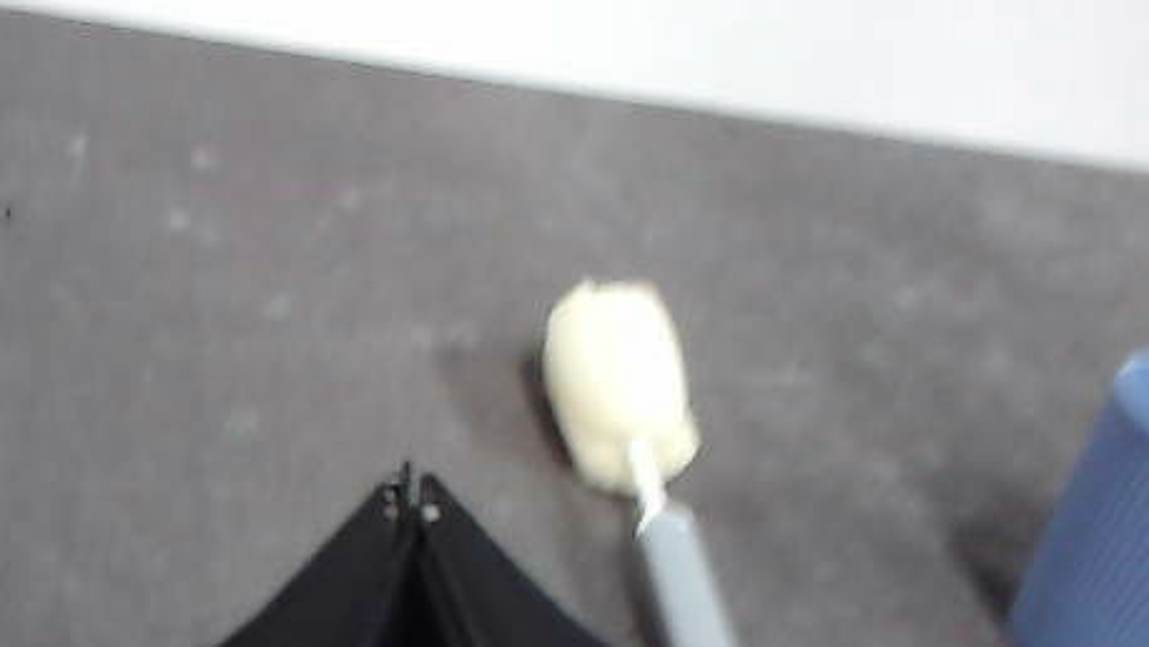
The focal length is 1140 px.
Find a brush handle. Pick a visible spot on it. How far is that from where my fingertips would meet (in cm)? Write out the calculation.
Where the fingertips would meet: at (409, 512), depth ≈ 13.3 cm
Brush handle: at (673, 550), depth ≈ 38.7 cm
Ahead = object depth - fingertip depth = 38.7 - 13.3 = 25.4 cm
Right of the fingertips ≈ 8.9 cm
Down from the fingertips ≈ 6.4 cm
Straight-line distance = √(ahead² + right² + down²) = √(25.4² + 8.9² + 6.4²) = 27.7 cm
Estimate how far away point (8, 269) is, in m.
0.484
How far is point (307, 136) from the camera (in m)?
0.682
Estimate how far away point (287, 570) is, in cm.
36.9
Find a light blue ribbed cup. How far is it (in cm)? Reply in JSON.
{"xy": [1102, 618], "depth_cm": 39.1}
